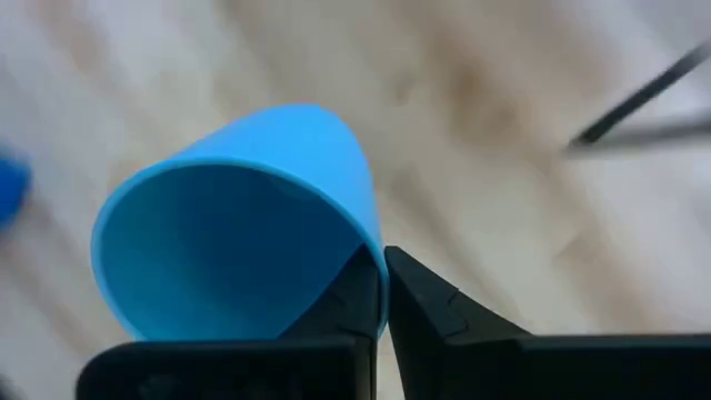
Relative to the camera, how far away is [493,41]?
0.285 metres

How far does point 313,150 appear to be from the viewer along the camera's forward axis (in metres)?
0.107

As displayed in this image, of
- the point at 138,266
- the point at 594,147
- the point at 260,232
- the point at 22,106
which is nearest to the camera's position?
the point at 138,266

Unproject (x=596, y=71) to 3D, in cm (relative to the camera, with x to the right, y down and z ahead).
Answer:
(19.1, -10.0, 28.0)

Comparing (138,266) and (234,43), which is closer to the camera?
(138,266)

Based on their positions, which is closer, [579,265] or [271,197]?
[271,197]

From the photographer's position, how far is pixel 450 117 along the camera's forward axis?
29.0 cm

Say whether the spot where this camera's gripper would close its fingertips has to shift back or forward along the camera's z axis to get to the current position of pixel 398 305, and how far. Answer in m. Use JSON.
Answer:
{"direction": "back", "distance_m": 0.021}

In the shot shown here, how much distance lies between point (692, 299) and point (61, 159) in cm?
53.6

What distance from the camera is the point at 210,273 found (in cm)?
13.1

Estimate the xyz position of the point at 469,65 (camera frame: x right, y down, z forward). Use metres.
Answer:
(0.093, -0.107, 0.287)

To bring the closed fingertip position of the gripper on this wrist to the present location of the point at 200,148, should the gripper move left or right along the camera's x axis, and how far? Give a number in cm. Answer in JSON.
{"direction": "left", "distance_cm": 4.9}

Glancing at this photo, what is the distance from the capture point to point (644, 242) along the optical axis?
11.07 inches

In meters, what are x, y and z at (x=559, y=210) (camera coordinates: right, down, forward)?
(0.164, 0.009, 0.285)

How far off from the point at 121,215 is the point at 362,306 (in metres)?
0.074

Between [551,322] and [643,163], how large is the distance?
145mm

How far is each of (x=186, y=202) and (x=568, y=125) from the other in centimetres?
28.3

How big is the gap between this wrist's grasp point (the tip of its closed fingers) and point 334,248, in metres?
0.046

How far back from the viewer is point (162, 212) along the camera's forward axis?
116mm

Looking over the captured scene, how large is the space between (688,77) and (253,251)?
34.4 cm

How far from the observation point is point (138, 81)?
1.009 feet

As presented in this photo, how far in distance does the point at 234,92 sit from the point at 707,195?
0.384 m

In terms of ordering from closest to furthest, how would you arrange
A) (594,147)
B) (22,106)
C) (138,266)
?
1. (138,266)
2. (594,147)
3. (22,106)

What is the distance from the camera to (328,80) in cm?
29.6

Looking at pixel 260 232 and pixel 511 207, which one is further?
pixel 511 207

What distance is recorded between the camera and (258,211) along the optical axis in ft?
0.520

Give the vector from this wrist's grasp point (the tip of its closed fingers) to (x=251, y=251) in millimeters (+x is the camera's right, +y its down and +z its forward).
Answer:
(-52, 3, 39)
